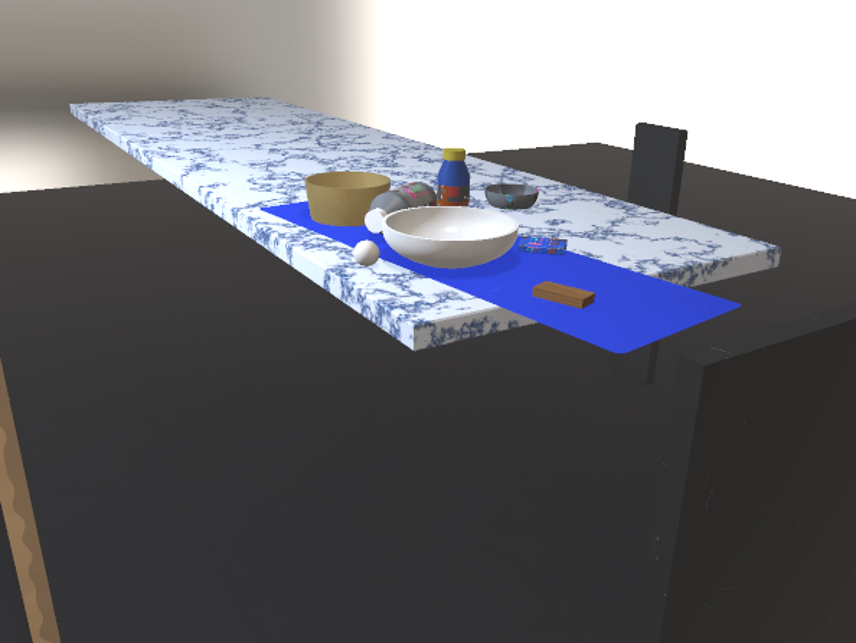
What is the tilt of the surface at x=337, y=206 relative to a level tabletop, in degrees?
approximately 82°
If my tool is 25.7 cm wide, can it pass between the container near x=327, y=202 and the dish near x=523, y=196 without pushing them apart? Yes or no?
no
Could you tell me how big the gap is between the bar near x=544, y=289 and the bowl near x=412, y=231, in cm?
approximately 7.6 cm
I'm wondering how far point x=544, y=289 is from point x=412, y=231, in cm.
approximately 24.5 cm
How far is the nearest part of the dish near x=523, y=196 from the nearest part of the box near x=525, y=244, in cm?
approximately 17.3 cm
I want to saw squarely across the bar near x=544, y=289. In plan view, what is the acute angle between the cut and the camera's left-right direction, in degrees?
approximately 52°
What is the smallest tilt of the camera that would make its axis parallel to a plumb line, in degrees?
approximately 68°
